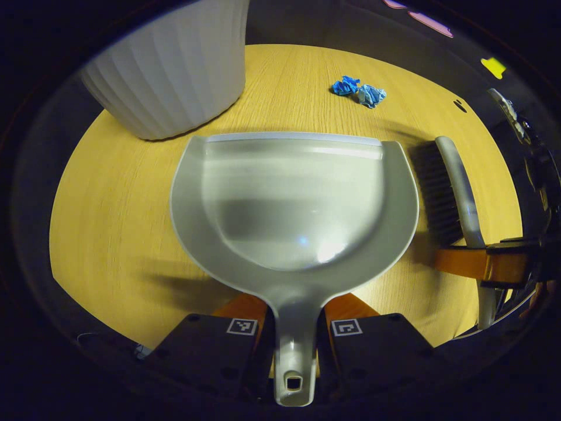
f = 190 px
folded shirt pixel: Not in this picture.
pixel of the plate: Not in frame.
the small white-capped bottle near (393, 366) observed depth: Small white-capped bottle not visible.
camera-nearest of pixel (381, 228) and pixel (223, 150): Pixel (381, 228).
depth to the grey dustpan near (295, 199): 155 mm.
